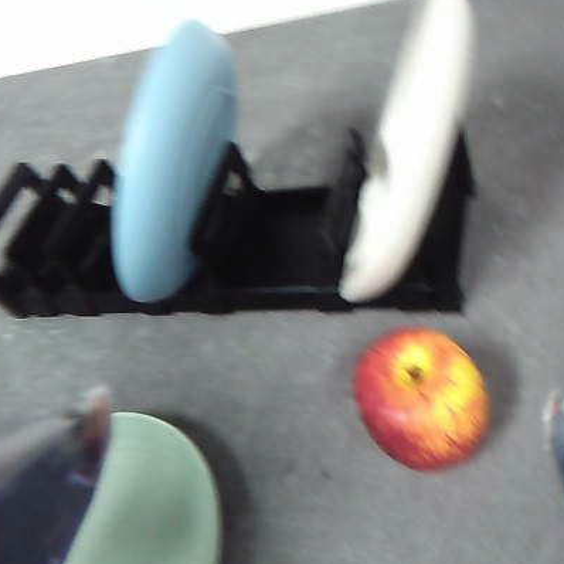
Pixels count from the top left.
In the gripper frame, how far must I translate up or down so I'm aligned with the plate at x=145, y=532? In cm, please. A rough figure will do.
The up/down move of the end effector in its own frame that lines it up with the plate at x=145, y=532 is 21 cm down.
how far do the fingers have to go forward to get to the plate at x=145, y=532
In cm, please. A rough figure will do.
That'd be 20 cm.
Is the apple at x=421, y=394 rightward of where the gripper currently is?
yep
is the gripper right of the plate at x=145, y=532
yep
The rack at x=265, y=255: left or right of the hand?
I'd say left.
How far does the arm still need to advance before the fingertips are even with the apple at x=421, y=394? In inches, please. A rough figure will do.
About 7 in.
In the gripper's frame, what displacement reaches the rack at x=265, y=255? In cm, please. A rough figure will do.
Measured from the fingertips in gripper coordinates, the rack at x=265, y=255 lies 5 cm to the left, 9 cm down and 37 cm forward.
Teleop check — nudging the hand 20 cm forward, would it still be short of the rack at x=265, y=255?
yep
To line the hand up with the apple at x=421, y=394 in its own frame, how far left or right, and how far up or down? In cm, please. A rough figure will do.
It's 5 cm to the right and 10 cm down.
